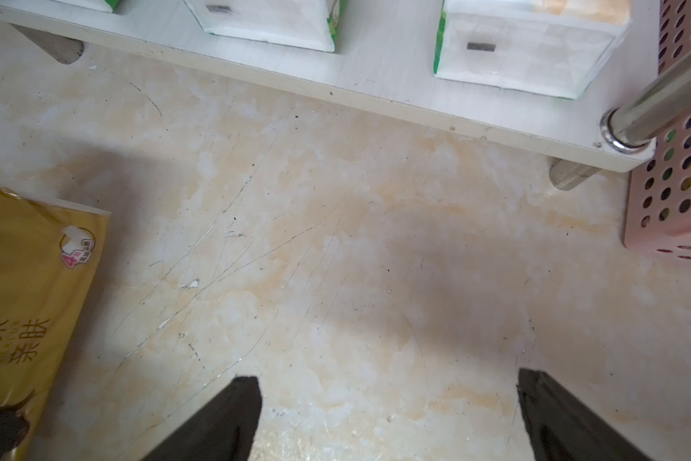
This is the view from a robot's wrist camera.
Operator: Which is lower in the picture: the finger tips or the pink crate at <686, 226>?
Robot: the finger tips
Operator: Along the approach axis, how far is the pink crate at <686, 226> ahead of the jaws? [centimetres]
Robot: 9.7 cm
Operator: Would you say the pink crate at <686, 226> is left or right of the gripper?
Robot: right
